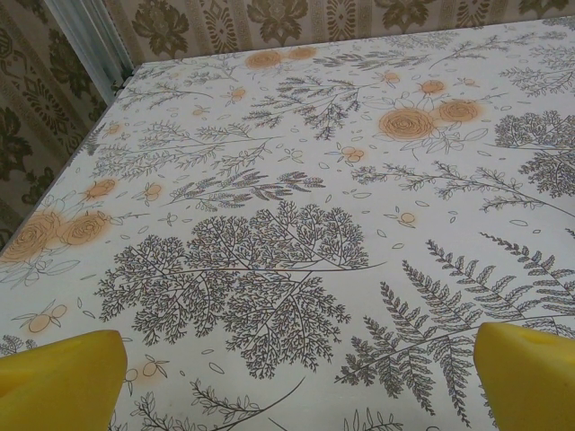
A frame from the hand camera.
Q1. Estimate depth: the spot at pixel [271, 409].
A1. About 14.8 centimeters.

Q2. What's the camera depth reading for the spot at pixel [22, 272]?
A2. The depth is 21.8 centimeters.

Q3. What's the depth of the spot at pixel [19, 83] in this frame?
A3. About 32.9 centimeters from the camera.

